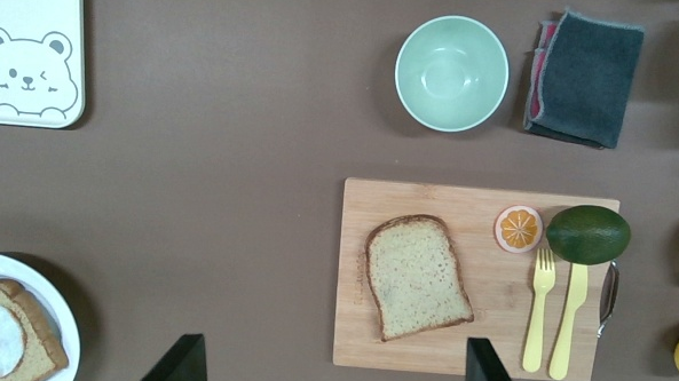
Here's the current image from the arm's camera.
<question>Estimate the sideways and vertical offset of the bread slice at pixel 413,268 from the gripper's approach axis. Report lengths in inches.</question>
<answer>2.6 in to the right / 3.0 in down.</answer>
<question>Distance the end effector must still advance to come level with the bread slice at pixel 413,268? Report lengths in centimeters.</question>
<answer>34.9 cm.</answer>
